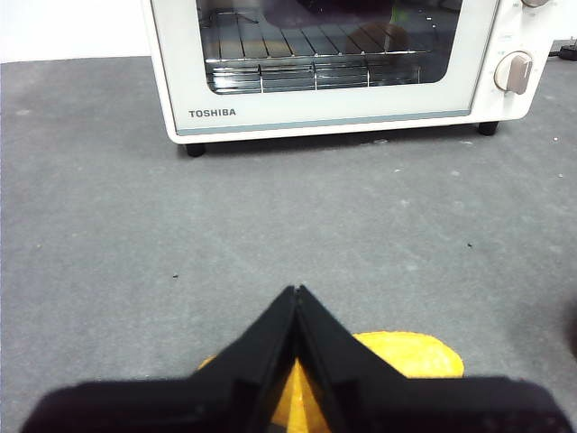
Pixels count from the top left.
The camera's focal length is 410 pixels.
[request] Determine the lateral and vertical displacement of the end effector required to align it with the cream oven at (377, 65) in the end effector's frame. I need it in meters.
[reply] 0.074 meters to the right, 0.070 meters up
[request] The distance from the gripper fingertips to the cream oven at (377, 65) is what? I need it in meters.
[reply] 0.315 meters
